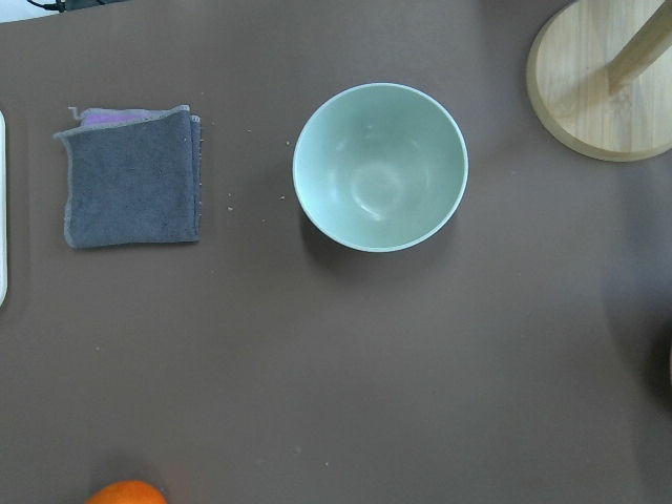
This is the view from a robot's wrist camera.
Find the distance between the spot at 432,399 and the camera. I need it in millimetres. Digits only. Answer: 403
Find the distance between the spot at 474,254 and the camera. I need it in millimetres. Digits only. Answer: 413
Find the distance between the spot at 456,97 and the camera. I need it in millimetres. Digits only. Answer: 431
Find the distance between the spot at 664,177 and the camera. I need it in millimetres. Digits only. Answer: 403
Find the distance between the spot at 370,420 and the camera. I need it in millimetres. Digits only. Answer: 406
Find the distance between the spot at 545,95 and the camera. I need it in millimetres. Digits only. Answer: 410
